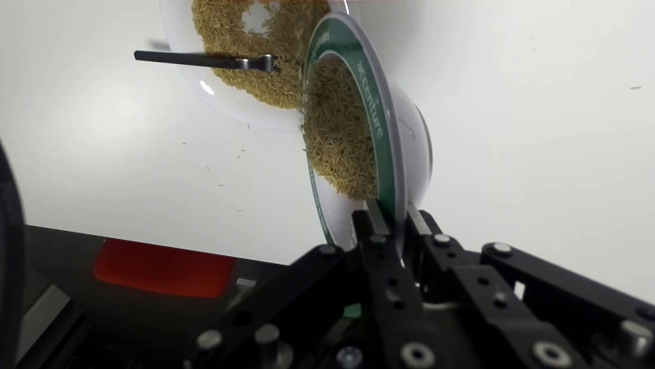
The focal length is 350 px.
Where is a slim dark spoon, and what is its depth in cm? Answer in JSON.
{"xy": [190, 59], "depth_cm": 39.8}
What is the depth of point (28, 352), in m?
3.811
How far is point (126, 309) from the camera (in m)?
4.149
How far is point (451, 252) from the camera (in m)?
0.117
